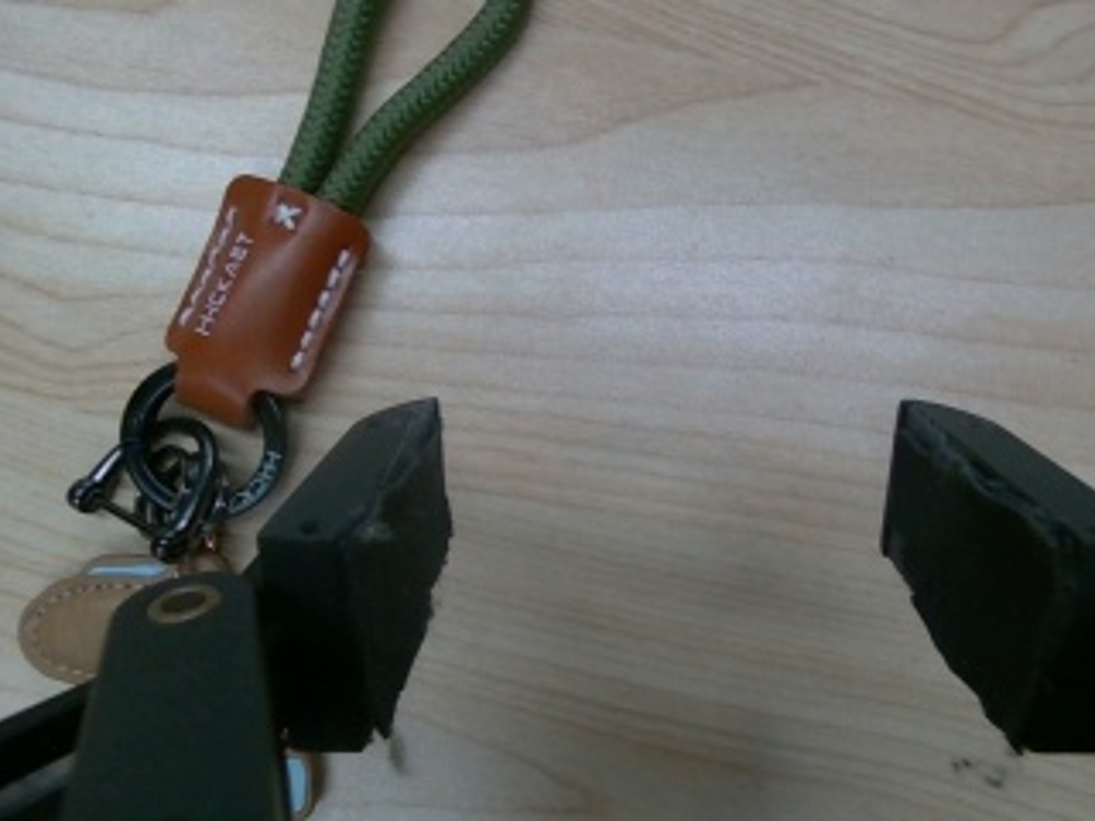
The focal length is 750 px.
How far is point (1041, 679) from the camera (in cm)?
6.8
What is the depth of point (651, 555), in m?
0.131
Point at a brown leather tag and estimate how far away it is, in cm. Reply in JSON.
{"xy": [289, 244], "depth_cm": 12.0}
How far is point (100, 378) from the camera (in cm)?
13.0
